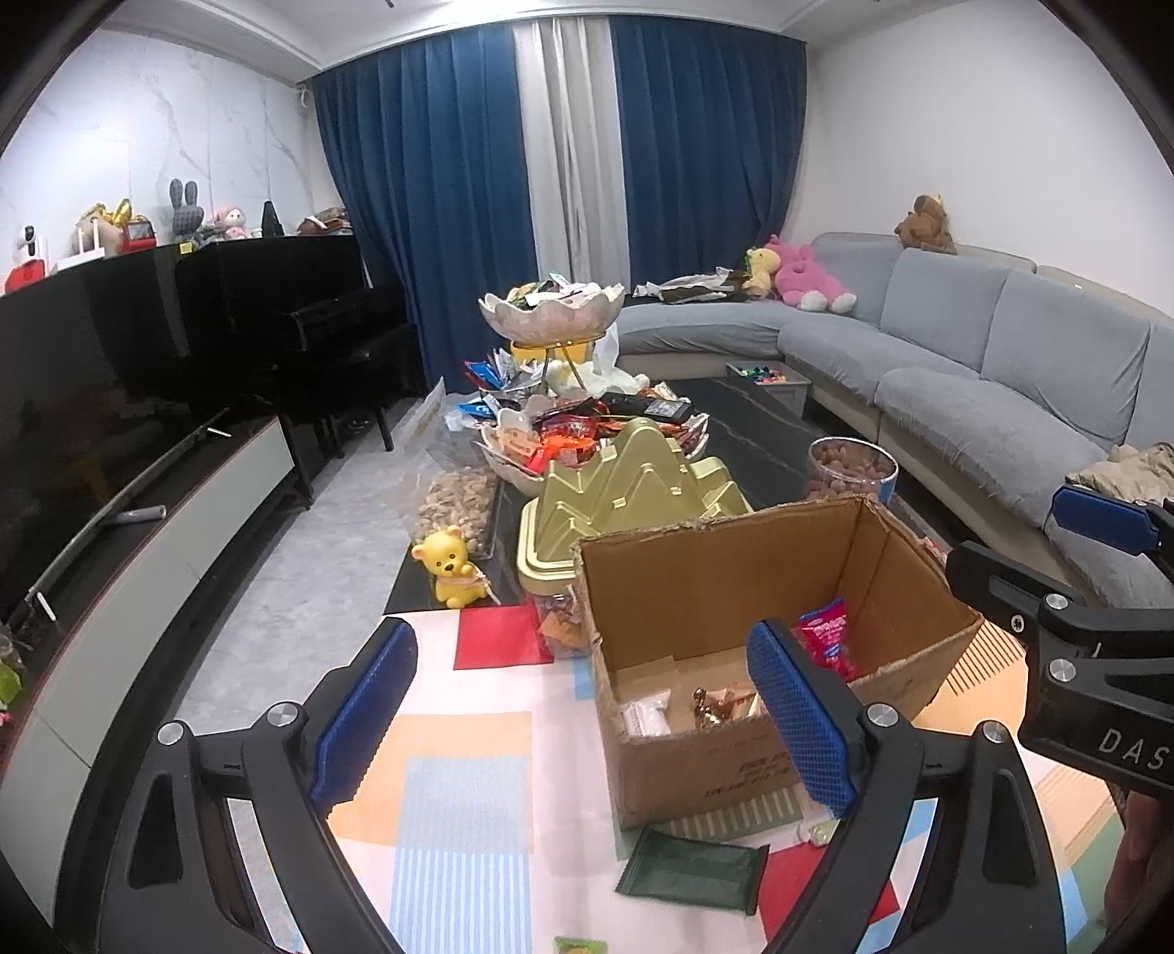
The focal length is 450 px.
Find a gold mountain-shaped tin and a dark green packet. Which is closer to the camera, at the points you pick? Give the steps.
Gold mountain-shaped tin: at (632, 485), depth: about 34.3 cm
Dark green packet: at (690, 870), depth: about 21.1 cm
Compare the depths: 21.1 < 34.3
Answer: dark green packet
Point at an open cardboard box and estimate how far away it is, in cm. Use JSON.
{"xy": [705, 764], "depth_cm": 19.0}
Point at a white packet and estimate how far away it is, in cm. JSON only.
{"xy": [646, 716], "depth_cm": 29.1}
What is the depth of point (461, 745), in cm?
32.0
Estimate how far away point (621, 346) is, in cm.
182.9
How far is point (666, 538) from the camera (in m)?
0.29
